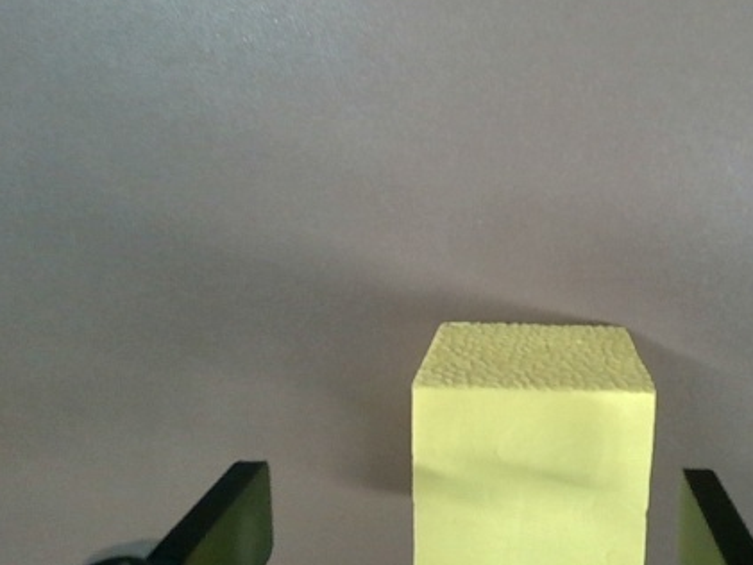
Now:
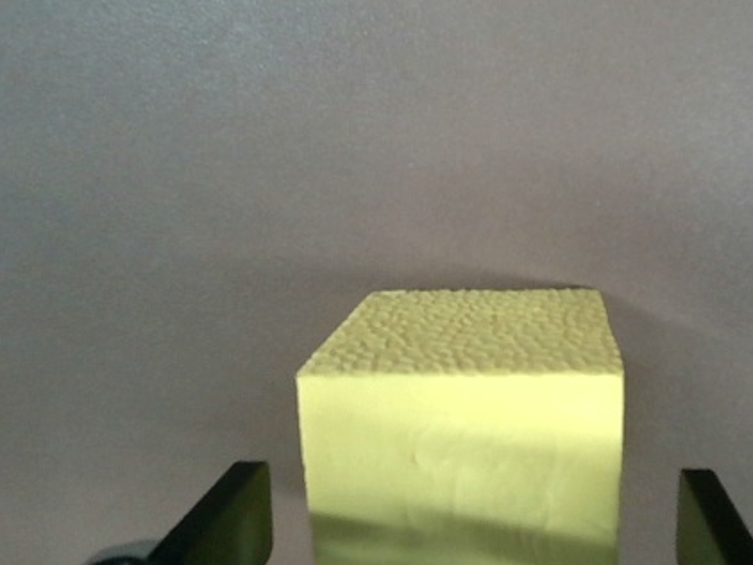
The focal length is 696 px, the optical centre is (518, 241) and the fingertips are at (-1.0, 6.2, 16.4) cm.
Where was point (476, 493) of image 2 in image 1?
[541, 482]
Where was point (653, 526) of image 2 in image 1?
[662, 523]
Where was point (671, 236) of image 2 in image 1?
[684, 286]
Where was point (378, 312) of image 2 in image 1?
[454, 339]
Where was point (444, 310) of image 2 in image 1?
[506, 339]
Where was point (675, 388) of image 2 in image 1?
[683, 409]
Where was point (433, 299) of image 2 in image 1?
[494, 330]
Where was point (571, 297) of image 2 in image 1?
[604, 332]
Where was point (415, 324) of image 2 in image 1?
[487, 350]
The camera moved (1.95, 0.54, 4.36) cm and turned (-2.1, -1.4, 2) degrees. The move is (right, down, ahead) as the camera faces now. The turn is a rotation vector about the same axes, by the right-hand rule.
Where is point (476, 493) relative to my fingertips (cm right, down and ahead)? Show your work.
Match in image 1: (541, 482)
Lens distortion: small
With the camera's turn undone = (541, 482) rotated by (2.1, 1.4, -2) degrees = (566, 453)
Parallax in x = 566 − 476 = 90 px
Pixels from centre = 566 − 518 = 48 px
Depth = (focal length × move right − pixels from centre × move ahead) ÷ parallax = (696 × 1.95 − 48 × 4.36) ÷ 90 = (1357.2 − 209.28) ÷ 90 = 1147.92 ÷ 90 = 12.8 cm
Right of the camera = (x − centre x) × depth ÷ focal length = (476 − 518) × 12.8 ÷ 696 = -0.8 cm
Down from the camera = (y − centre y) × depth ÷ focal length = (493 − 241) × 12.8 ÷ 696 = 4.6 cm
From the fingertips = (right, down, depth) − fingertips = (-0.8, 4.6, 12.8) − (-1.0, 6.2, 16.4) = (0.2, -1.6, -3.6) cm
Between the fingers? no
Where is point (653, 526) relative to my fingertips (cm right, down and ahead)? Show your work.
Match in image 1: (662, 523)
Lens distortion: small
With the camera's turn undone = (662, 523) rotated by (2.1, 1.4, -2) degrees = (687, 490)
Parallax in y = 490 − 526 = -36 px
Pixels from centre = 490 − 241 = 249 px
Depth = (focal length × move down − pixels from centre × move ahead) ÷ parallax = (696 × 0.54 − 249 × 4.36) ÷ (-36) = (375.84 − 1085.64) ÷ (-36) = -709.8 ÷ (-36) = 19.7 cm
Right of the camera = (x − centre x) × depth ÷ focal length = (653 − 518) × 19.7 ÷ 696 = 3.8 cm
Down from the camera = (y − centre y) × depth ÷ focal length = (526 − 241) × 19.7 ÷ 696 = 8.1 cm
From the fingertips = (right, down, depth) − fingertips = (3.8, 8.1, 19.7) − (-1.0, 6.2, 16.4) = (4.8, 1.9, 3.3) cm
Between the fingers? no
